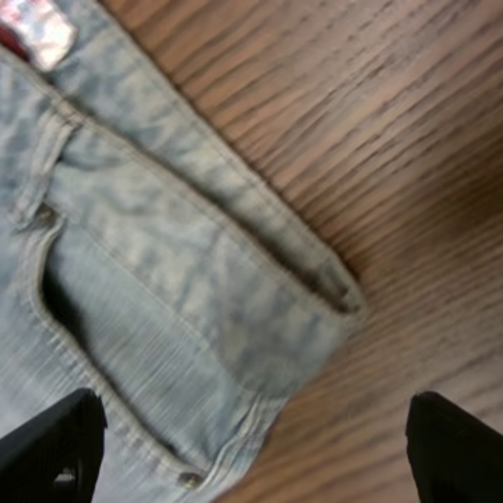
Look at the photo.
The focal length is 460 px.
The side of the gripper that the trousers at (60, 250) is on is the left.
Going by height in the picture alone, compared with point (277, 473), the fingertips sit higher.
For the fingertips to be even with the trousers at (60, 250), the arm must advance 3.4 in.
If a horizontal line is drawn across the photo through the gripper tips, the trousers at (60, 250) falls above it.
